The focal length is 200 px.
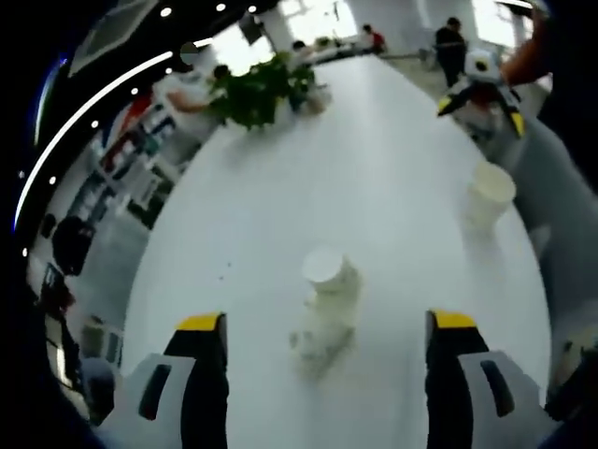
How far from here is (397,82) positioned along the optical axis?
66.4cm

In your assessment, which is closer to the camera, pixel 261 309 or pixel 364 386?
pixel 364 386

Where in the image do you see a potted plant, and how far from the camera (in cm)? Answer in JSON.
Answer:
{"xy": [257, 89], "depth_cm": 46.3}

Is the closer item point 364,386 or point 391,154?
point 364,386

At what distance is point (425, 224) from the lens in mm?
299

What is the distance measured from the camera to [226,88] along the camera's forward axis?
0.467 m

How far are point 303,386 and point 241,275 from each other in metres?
0.239

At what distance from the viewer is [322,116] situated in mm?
634

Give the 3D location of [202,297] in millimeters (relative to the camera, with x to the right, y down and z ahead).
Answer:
(-261, 151, 370)

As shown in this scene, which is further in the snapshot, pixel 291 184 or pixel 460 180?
pixel 291 184

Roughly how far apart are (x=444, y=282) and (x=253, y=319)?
1.028 feet

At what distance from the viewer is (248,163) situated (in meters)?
0.611

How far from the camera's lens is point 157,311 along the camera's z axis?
15.75 inches

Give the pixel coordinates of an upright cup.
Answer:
(490, 195)

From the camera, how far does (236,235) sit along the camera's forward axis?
43.5cm

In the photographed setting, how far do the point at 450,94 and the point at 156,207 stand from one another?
9.721ft

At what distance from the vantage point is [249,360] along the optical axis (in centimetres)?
26.8

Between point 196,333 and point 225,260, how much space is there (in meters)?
0.359

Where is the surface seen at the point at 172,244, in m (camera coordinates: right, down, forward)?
(-0.491, 0.049, 0.532)
